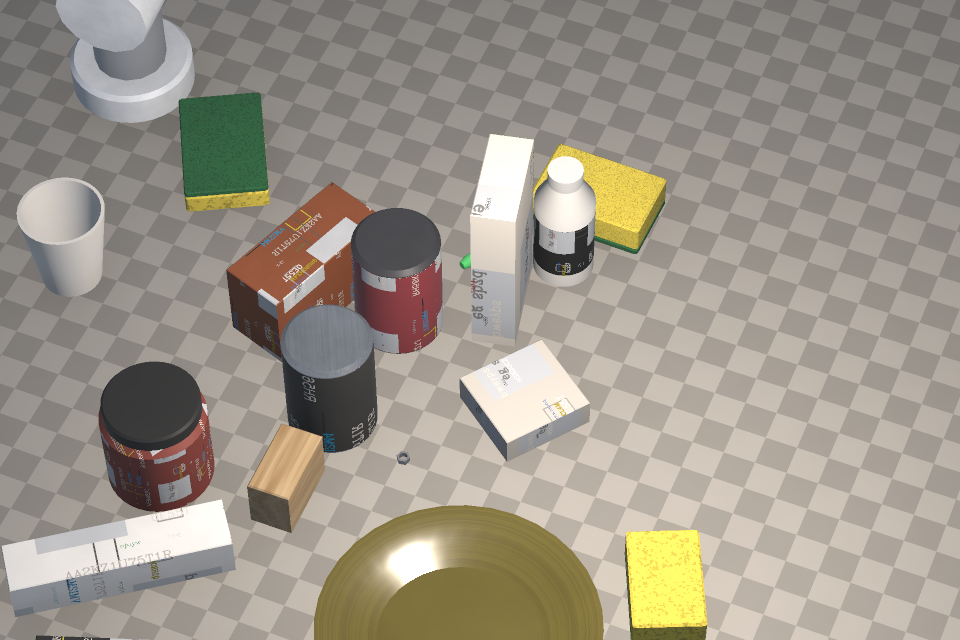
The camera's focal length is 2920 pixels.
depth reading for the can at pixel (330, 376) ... 2.31 metres.
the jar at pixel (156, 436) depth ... 2.28 metres.
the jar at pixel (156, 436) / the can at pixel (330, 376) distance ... 0.14 metres.
